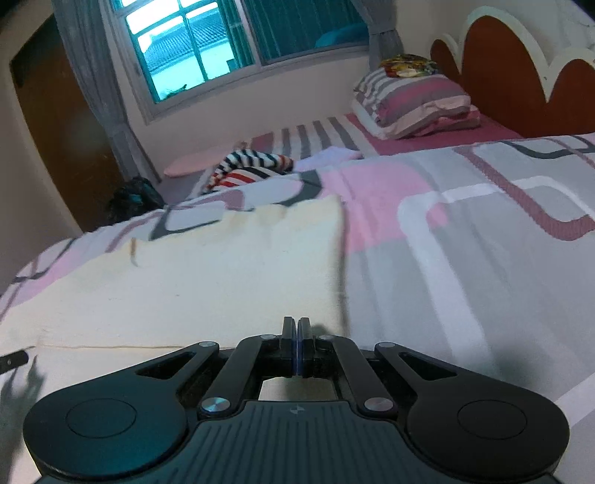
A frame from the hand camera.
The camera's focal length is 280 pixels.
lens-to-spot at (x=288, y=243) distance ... 256 millimeters
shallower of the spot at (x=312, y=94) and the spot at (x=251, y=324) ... The spot at (x=251, y=324)
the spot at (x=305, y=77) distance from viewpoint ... 1491 millimeters
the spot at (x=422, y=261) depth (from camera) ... 200 millimeters
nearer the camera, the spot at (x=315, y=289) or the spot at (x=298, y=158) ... The spot at (x=315, y=289)
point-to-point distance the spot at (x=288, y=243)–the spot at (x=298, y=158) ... 1027 millimeters
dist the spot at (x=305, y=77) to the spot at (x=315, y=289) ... 1730 millimeters
